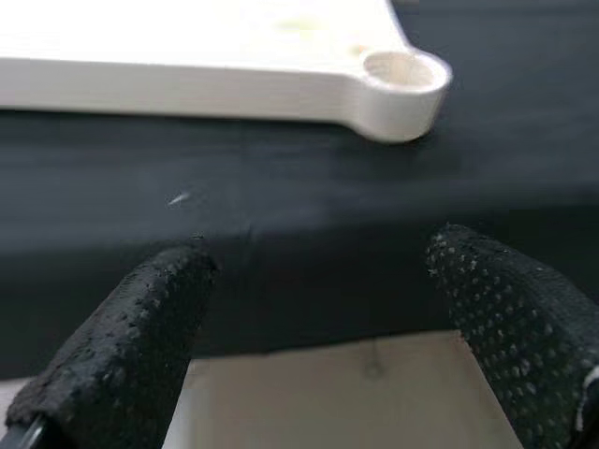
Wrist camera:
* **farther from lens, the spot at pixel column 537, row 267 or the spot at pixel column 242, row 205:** The spot at pixel column 242, row 205.
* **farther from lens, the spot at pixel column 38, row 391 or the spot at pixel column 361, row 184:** The spot at pixel column 361, row 184.
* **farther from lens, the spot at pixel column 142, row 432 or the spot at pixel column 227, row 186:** The spot at pixel column 227, row 186.
